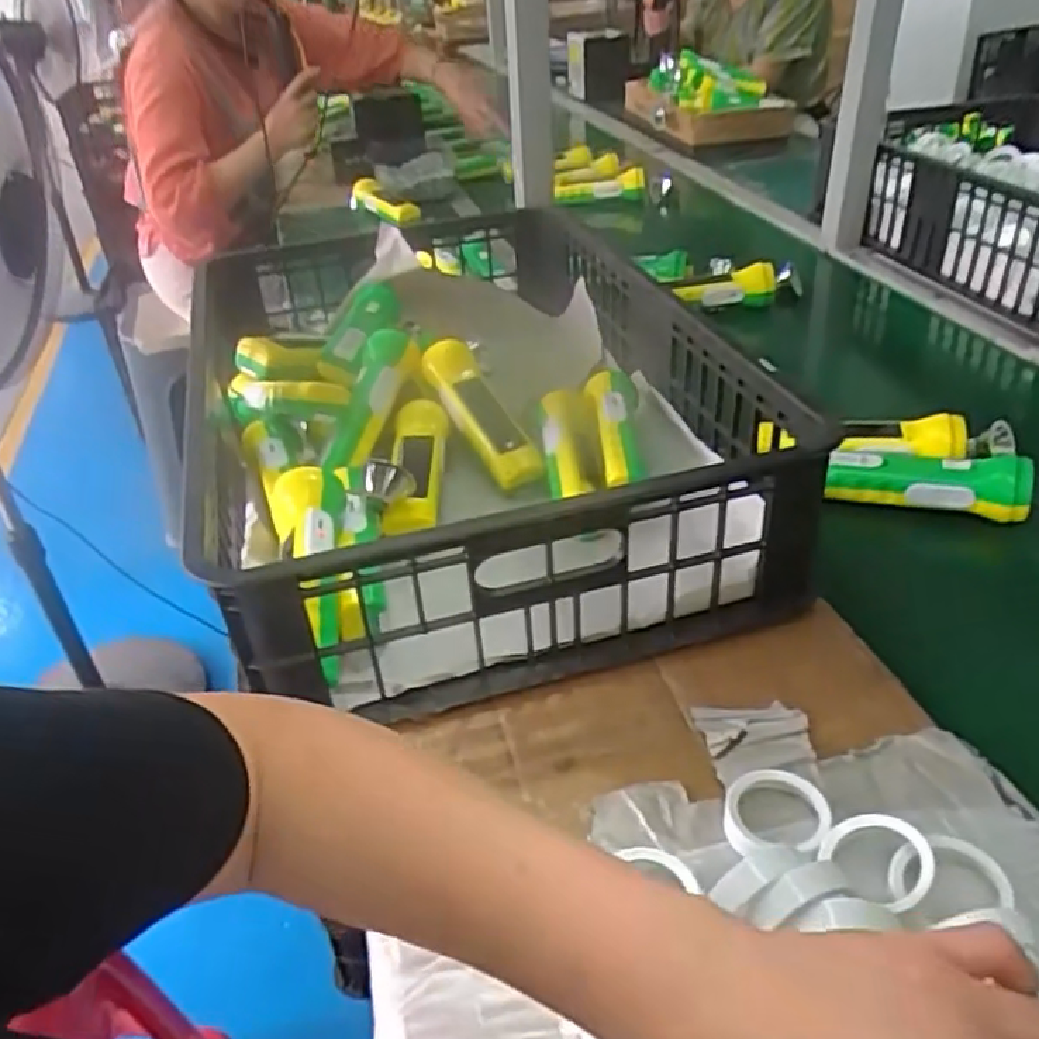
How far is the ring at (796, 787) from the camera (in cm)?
45.2
